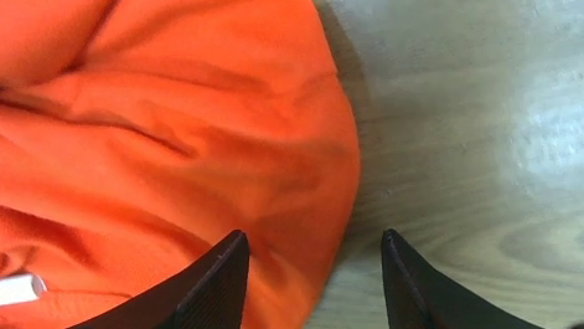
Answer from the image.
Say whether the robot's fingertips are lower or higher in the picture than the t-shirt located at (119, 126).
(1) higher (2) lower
(2)
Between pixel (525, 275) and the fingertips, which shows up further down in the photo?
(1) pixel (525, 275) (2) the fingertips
(1)
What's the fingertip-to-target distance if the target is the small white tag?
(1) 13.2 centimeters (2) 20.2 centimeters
(1)
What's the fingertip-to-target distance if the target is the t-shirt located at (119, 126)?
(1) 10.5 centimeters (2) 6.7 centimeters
(2)
